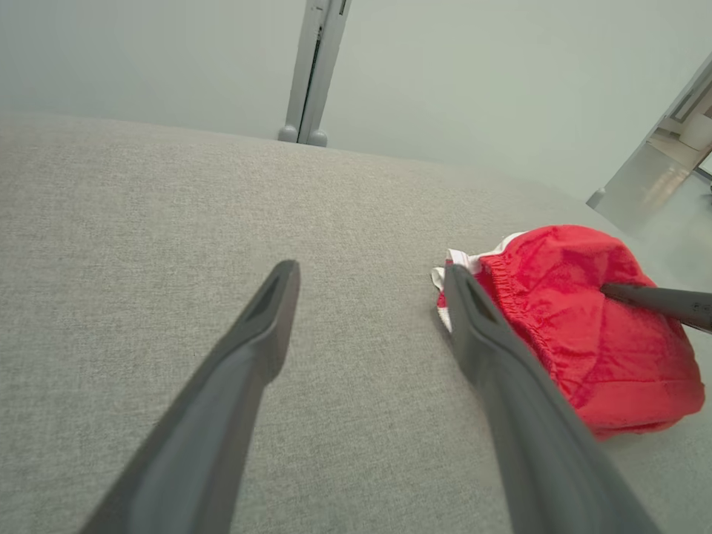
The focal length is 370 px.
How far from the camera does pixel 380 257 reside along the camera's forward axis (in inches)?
12.04

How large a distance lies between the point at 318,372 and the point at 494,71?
84.3cm

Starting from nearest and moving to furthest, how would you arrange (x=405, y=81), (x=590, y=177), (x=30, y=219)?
(x=30, y=219), (x=405, y=81), (x=590, y=177)

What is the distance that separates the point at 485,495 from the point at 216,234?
243mm

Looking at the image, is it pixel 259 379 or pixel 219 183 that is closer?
pixel 259 379

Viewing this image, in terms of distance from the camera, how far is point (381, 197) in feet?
1.25

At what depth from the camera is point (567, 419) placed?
64 mm

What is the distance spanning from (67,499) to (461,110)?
3.035 feet

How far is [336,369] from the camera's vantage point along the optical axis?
222 millimetres

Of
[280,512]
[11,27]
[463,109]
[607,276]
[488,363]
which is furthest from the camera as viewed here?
[463,109]

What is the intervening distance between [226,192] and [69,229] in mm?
116

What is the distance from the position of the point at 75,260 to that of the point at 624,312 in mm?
400

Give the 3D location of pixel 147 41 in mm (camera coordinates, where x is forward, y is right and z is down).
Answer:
(583, -350, -379)

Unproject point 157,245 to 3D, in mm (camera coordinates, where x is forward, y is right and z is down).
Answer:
(245, -135, -15)

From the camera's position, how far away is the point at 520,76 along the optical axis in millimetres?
822

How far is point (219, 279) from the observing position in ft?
0.79

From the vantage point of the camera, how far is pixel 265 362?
7.8 cm

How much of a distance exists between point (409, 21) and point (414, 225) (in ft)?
1.79

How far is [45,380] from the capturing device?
0.559 ft

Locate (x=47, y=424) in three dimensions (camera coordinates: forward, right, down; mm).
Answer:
(160, -139, 71)

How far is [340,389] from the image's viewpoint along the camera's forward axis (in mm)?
215
